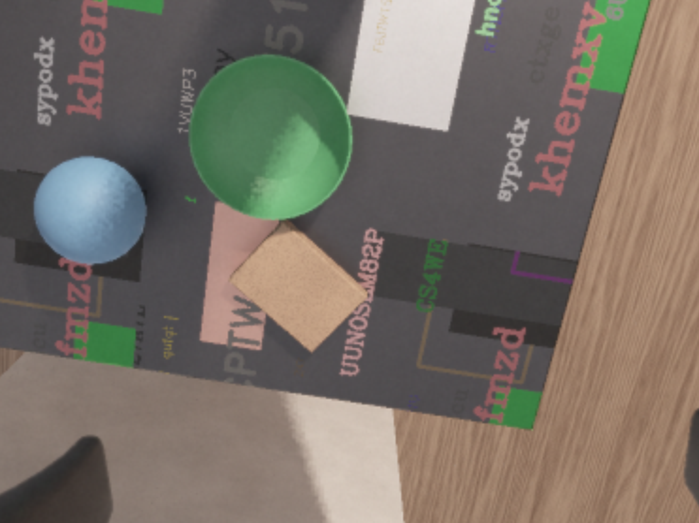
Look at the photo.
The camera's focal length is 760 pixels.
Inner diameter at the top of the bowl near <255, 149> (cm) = 8
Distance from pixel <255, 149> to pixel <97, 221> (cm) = 9
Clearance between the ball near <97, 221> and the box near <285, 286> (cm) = 5
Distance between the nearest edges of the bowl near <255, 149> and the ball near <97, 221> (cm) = 3
